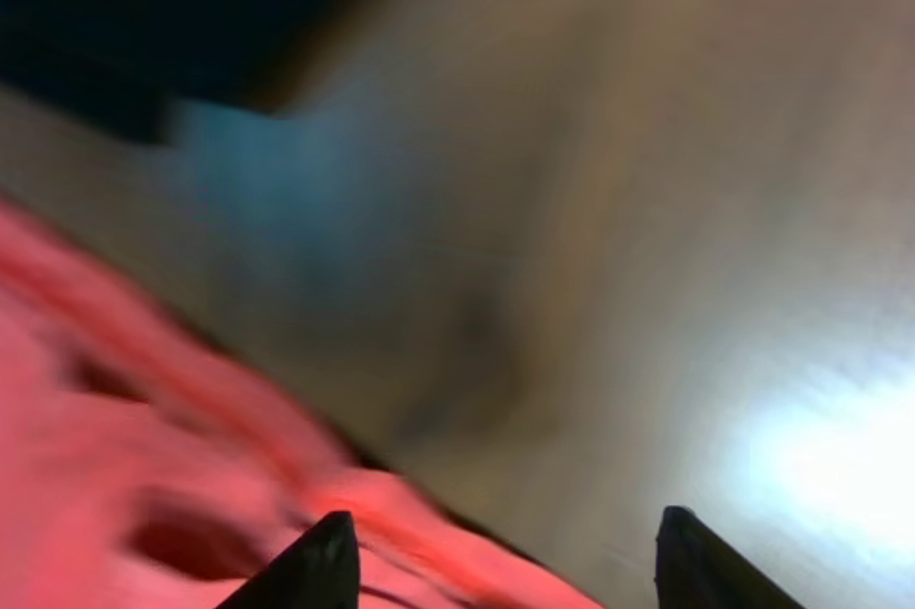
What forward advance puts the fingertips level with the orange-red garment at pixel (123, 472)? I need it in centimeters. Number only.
6.1

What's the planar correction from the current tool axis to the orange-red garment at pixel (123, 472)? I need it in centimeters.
10.3 left; 3.1 down

